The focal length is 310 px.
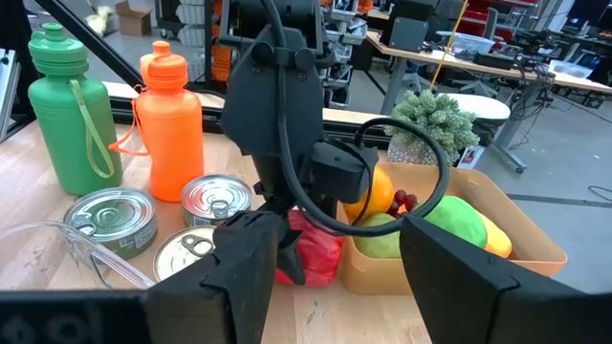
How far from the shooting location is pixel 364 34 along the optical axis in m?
2.012

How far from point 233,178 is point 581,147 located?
4.161 metres

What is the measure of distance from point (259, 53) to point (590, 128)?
203.86 inches

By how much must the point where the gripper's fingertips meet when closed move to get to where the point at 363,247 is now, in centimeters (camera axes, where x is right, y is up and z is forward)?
(4.8, -5.8, 21.3)

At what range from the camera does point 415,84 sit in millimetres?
3607

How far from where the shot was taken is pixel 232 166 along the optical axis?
0.503 m

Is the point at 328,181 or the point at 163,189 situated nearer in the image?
the point at 328,181

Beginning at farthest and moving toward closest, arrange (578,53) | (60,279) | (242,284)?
1. (578,53)
2. (60,279)
3. (242,284)

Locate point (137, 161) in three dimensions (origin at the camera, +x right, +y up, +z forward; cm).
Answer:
(-26.1, 1.9, 47.2)

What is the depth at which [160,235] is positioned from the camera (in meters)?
0.362

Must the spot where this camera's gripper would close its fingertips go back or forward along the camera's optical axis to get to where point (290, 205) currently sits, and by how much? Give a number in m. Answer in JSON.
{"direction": "forward", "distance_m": 0.153}

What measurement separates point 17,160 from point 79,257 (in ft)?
0.753

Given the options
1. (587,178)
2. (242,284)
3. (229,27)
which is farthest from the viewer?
(587,178)

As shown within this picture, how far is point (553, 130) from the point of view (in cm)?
358.7

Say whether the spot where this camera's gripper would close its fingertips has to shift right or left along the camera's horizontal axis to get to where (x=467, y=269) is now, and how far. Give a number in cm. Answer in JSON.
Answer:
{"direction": "right", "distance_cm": 2.4}

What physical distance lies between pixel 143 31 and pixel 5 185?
4.225 m

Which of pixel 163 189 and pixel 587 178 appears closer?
pixel 163 189

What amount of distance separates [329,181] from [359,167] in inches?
1.03

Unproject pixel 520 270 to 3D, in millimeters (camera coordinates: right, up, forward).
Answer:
(45, -21, 66)

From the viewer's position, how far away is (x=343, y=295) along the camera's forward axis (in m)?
0.336

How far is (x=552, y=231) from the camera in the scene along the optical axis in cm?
194.3

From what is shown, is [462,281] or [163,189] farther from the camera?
[163,189]

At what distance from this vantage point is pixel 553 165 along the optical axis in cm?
277.2

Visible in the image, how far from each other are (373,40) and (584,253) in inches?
72.60

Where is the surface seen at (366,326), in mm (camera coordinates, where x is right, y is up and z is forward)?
(59, -153, 310)

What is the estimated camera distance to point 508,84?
154.46 inches

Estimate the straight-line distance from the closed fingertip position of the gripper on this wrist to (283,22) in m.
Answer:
0.191
